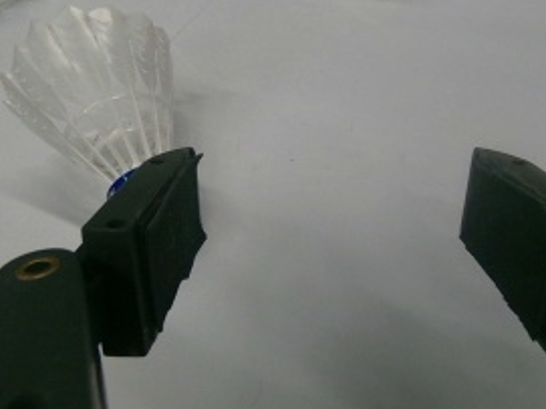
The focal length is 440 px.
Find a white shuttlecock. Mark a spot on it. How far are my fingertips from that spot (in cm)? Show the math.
Where the fingertips would meet: at (332, 192), depth ≈ 11.2 cm
White shuttlecock: at (89, 81), depth ≈ 14.3 cm
Forward = object depth - fingertip depth = 14.3 - 11.2 = 3.1 cm
Right of the fingertips ≈ -7.7 cm
Down from the fingertips ≈ -3.5 cm
Total distance = sqrt(forward^2 + right^2 + down^2) = sqrt(3.1^2 + (-7.7)^2 + (-3.5)^2) = 9.0 cm
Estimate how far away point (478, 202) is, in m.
0.091
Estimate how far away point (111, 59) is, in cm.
14.6
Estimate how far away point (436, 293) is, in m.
0.125
